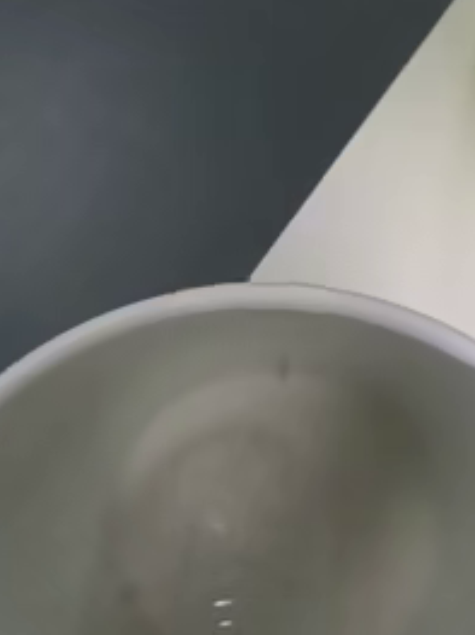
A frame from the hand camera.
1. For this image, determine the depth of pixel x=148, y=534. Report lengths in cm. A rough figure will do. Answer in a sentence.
Pixel x=148, y=534 sits 44 cm from the camera.
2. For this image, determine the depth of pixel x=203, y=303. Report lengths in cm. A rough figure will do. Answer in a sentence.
Pixel x=203, y=303 sits 23 cm from the camera.
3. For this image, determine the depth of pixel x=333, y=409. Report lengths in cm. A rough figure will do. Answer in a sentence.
Pixel x=333, y=409 sits 45 cm from the camera.
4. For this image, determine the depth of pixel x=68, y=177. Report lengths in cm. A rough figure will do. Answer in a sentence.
Pixel x=68, y=177 sits 47 cm from the camera.
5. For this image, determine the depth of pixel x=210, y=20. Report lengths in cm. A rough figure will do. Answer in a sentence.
Pixel x=210, y=20 sits 47 cm from the camera.
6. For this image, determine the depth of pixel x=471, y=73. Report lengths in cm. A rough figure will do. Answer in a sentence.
Pixel x=471, y=73 sits 46 cm from the camera.
